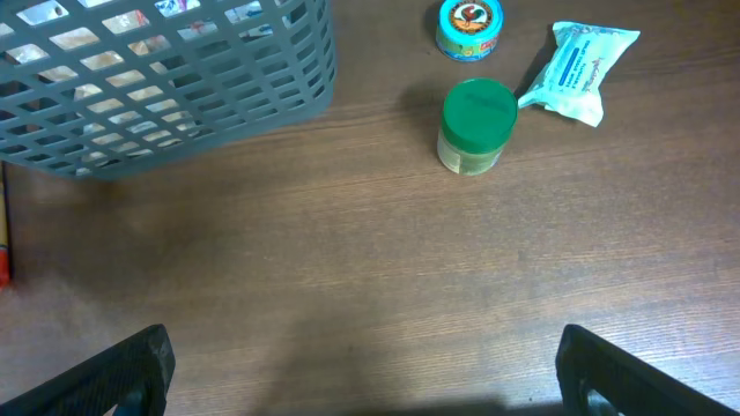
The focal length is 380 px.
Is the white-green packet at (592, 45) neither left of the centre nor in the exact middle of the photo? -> yes
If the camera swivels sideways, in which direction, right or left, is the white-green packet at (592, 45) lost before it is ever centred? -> left
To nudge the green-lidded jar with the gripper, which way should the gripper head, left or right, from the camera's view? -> right
